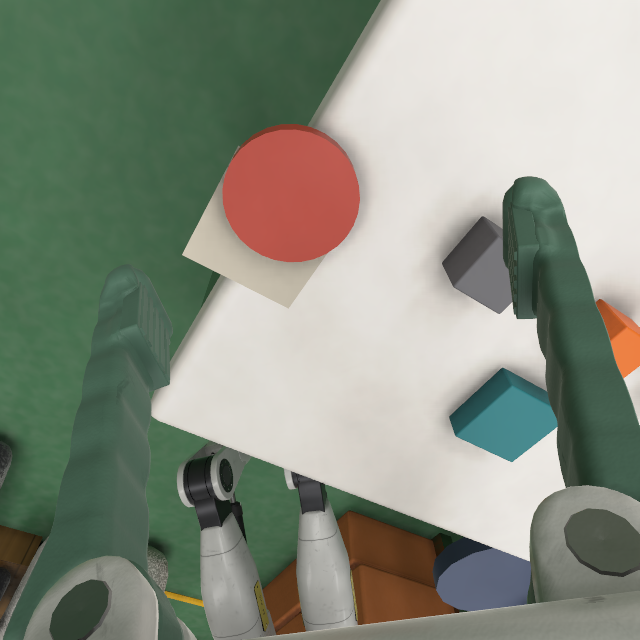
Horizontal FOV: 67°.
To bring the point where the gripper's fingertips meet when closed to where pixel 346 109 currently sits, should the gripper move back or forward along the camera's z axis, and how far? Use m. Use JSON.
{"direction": "forward", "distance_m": 0.155}

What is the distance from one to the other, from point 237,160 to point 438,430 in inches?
13.62

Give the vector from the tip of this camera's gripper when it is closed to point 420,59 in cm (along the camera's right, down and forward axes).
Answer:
(6.4, -14.9, 13.8)

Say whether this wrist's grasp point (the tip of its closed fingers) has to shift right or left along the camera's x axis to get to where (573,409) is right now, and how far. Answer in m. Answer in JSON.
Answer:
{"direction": "right", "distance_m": 0.044}

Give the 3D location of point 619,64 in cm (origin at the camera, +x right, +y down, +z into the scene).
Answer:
(19.9, -16.9, 31.8)

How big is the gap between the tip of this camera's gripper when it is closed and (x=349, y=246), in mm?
218

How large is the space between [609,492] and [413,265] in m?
0.34

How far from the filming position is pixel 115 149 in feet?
3.53

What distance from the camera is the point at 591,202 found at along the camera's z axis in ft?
1.22

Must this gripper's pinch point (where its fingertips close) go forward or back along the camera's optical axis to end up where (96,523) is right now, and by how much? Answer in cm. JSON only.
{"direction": "back", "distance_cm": 8.6}

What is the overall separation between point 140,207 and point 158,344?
3.617 feet

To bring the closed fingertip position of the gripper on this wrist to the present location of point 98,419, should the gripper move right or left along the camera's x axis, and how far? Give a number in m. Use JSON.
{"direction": "left", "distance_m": 0.054}

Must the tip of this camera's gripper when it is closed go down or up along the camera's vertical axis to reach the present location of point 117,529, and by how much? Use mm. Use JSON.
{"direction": "down", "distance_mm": 62}

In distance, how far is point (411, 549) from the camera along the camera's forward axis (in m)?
1.88

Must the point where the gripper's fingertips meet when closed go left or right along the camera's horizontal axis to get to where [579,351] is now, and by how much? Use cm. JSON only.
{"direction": "right", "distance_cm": 5.1}

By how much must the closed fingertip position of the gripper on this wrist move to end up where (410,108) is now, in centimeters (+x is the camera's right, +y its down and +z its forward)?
(6.1, -12.4, 15.5)

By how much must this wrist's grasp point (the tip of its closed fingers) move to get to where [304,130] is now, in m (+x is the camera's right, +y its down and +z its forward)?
(-0.012, -0.107, 0.149)

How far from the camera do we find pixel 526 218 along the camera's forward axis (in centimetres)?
14.2

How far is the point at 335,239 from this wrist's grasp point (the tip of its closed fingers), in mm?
197

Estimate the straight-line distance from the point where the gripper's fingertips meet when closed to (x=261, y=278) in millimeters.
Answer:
235
